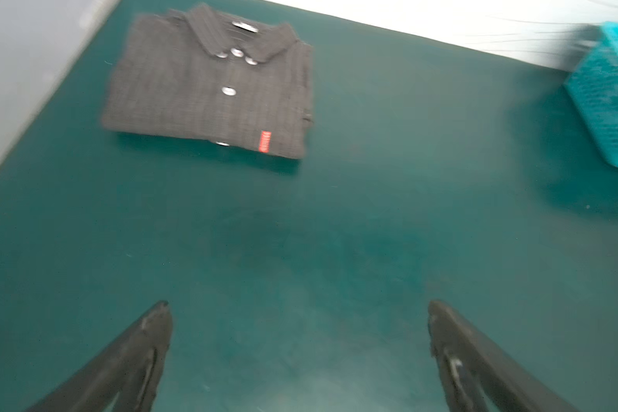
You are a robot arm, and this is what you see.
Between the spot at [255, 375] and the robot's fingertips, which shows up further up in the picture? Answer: the robot's fingertips
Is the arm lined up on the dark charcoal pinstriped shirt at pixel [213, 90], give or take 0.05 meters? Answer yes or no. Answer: no
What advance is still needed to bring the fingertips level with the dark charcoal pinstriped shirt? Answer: 0.276 meters
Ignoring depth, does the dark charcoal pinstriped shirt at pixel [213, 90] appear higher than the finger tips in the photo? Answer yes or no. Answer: yes
